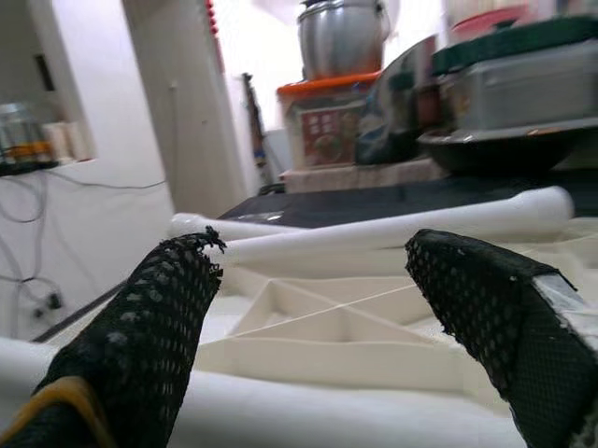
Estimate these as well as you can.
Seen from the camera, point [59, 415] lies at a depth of 56 mm.
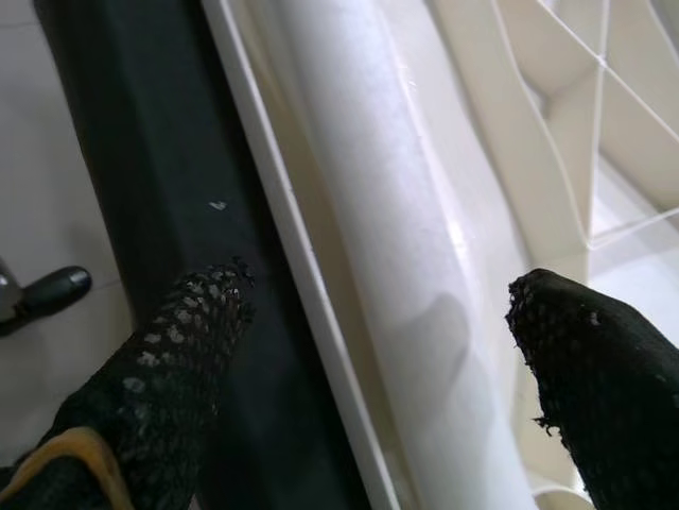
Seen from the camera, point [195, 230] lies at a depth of 172 mm.
